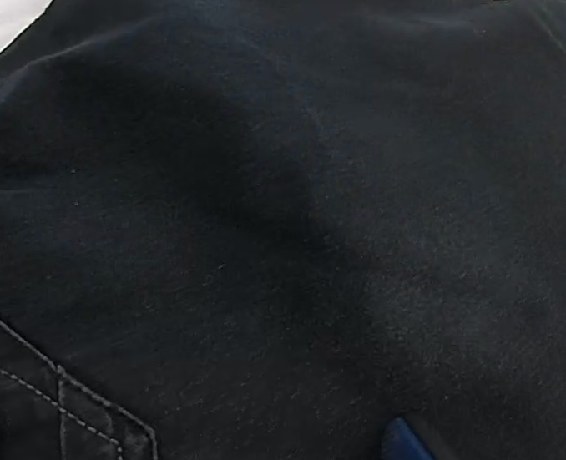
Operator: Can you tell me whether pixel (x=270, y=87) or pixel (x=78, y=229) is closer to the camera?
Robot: pixel (x=78, y=229)
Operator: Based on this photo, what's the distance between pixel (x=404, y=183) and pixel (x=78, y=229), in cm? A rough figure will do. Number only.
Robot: 10
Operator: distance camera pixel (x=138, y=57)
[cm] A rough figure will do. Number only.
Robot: 15
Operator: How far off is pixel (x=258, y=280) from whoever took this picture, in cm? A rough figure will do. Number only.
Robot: 13
